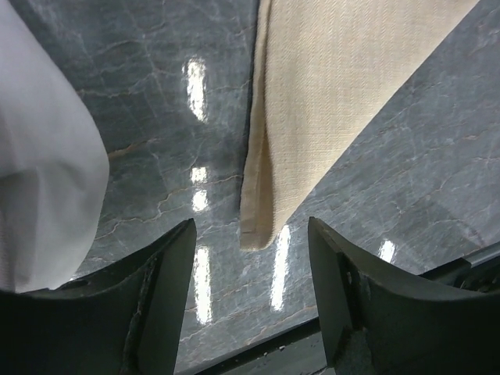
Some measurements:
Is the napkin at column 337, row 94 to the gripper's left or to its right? right
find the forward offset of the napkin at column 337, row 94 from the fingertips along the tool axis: 2.9 inches
